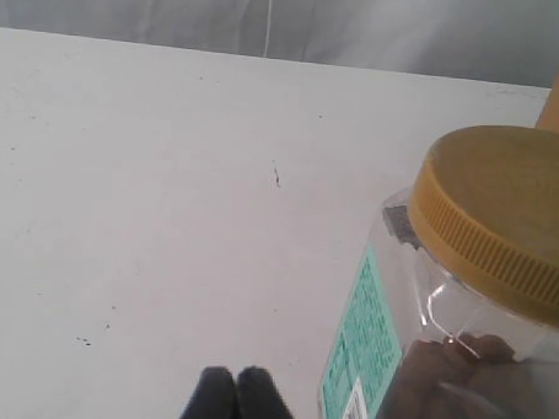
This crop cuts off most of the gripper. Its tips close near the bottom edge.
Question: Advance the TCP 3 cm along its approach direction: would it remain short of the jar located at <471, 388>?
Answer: Yes.

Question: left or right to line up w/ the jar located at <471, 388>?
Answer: right

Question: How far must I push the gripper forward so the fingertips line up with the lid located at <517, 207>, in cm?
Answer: 7.4

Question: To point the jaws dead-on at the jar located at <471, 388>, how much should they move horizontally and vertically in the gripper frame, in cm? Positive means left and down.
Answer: (-7.3, 3.4)

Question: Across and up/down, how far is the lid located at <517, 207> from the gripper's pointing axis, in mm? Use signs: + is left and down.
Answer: (-85, -20)

